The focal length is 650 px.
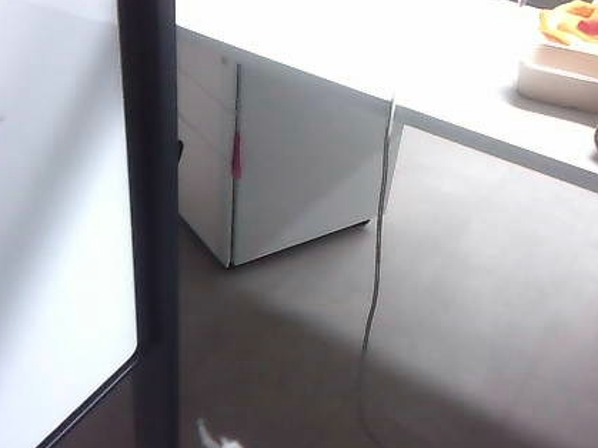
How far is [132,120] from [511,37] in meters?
0.83

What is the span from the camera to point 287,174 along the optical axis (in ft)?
5.20

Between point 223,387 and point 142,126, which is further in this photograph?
point 223,387

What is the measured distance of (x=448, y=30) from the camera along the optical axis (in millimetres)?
1074

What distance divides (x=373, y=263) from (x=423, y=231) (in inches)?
9.28

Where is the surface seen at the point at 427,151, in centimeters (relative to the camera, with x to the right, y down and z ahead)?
(46.7, -26.2, 233.9)

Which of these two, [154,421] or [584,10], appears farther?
[584,10]

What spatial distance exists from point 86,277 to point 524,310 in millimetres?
1458

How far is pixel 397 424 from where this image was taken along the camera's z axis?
53.91 inches

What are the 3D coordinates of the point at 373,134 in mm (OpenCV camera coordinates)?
(194, -233, 1685)

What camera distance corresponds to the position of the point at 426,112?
0.82 m

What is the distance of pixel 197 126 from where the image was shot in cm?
150.6

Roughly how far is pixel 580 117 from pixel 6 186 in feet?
2.41

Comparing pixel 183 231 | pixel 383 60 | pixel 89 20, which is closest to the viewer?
pixel 89 20

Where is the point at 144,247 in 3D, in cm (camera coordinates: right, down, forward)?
(-11.9, 1.8, 50.6)

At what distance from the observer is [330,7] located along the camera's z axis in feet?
3.64

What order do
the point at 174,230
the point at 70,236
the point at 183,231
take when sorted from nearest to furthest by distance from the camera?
the point at 70,236 < the point at 174,230 < the point at 183,231

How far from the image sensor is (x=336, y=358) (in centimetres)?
149.9

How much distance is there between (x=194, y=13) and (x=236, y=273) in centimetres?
81.9

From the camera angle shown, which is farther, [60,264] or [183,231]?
[183,231]

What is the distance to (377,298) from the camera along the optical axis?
1677 mm

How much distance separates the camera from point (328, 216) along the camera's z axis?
5.867 feet

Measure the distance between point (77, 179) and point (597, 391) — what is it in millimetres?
1426
